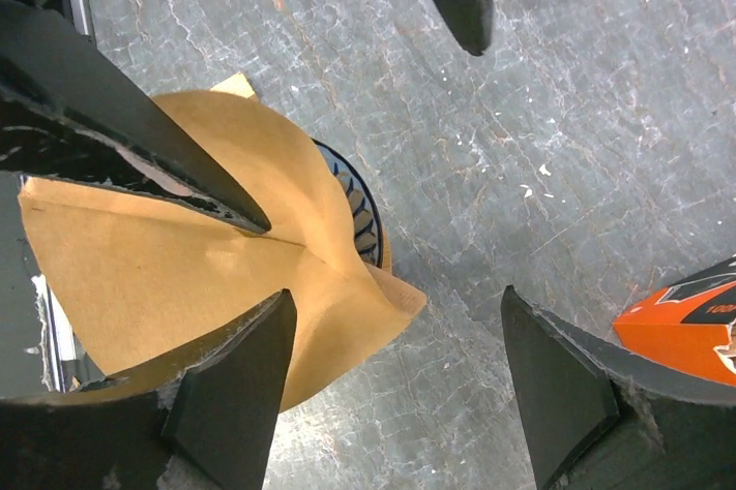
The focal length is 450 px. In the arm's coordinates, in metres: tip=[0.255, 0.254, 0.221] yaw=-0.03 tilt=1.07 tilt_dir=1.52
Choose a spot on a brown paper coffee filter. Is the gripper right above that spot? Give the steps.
Brown paper coffee filter: pixel (156, 273)
Where the gripper would land: (397, 299)
Error right in the picture ~ -0.082 m
Error up in the picture ~ 0.009 m
Picture right, in the arm's axes = (cos(yaw), sin(yaw)) = (cos(-0.03), sin(-0.03)) = (1.000, -0.030)
Picture up, in the arm's axes = (-sin(yaw), cos(yaw)) = (0.030, 1.000)
Move = error right * picture right + error up * picture up = -0.082 * (1.000, -0.030) + 0.009 * (0.030, 1.000) = (-0.082, 0.011) m
New position = tip + move = (0.255, 0.254) + (-0.082, 0.011) = (0.173, 0.265) m
Distance to move = sqrt((-0.082)**2 + 0.011**2) = 0.083 m
Lined up (within 0.02 m)? 0.083 >= 0.02, so no
